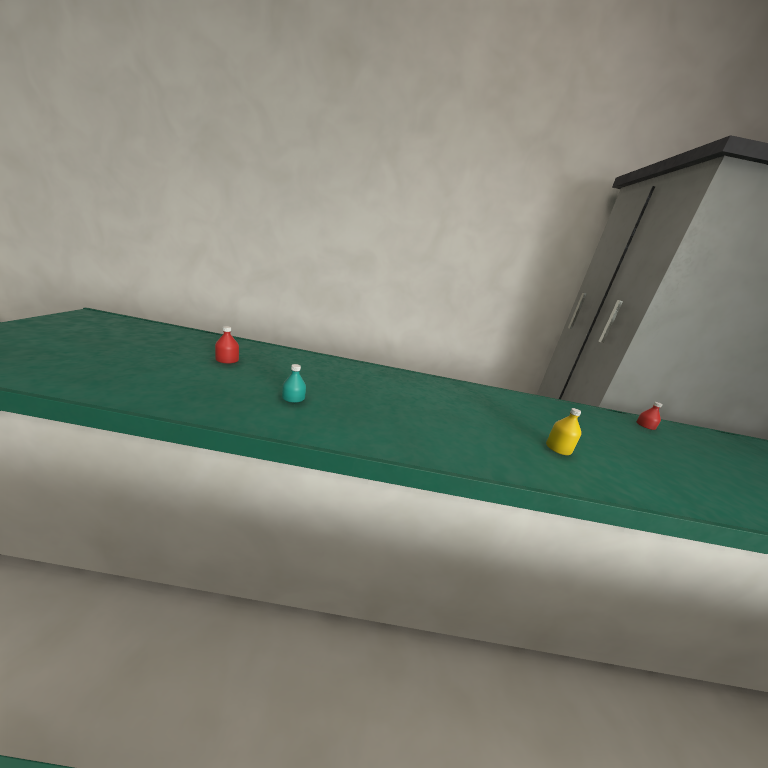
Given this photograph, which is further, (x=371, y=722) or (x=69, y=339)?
(x=69, y=339)

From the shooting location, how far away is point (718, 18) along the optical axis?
85.54 inches

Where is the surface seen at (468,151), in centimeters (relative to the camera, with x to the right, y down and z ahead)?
(68.0, -187.0, 253.5)

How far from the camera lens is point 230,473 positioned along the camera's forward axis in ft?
3.466

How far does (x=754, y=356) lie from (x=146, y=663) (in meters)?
3.577

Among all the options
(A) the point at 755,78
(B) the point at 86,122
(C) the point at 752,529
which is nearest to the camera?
(C) the point at 752,529

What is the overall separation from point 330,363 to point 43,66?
11.362 feet

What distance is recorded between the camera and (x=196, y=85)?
2.474m

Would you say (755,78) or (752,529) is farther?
(755,78)

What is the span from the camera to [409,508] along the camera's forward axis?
1.070m

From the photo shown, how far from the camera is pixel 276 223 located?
2813 millimetres

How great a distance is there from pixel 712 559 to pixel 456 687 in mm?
1022

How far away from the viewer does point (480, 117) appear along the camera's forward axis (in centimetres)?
244.9

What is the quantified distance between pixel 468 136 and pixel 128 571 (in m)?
3.434

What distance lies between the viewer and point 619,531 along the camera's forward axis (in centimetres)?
105.6

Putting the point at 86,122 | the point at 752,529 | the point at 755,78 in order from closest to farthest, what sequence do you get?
the point at 752,529, the point at 755,78, the point at 86,122

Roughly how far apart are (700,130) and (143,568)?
4.454 meters

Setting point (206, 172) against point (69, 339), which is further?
point (206, 172)

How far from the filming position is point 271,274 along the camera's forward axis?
2980mm

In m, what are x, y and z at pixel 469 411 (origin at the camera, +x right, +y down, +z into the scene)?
(0.401, 0.129, 1.480)

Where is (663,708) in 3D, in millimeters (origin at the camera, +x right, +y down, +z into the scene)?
(1120, 1301, 1264)

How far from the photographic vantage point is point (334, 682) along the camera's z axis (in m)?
1.149

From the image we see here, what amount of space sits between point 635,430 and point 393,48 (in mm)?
3065
